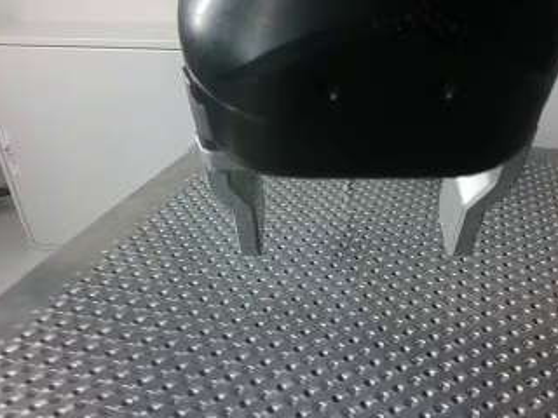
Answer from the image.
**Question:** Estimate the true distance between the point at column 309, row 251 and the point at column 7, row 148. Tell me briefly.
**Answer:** roughly 1507 millimetres

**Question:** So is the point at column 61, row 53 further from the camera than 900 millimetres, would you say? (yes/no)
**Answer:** Yes.

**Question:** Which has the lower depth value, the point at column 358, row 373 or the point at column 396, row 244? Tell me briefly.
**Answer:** The nearer one is the point at column 358, row 373.

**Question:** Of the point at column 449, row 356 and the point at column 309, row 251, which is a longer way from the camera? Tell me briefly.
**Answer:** That's the point at column 309, row 251.

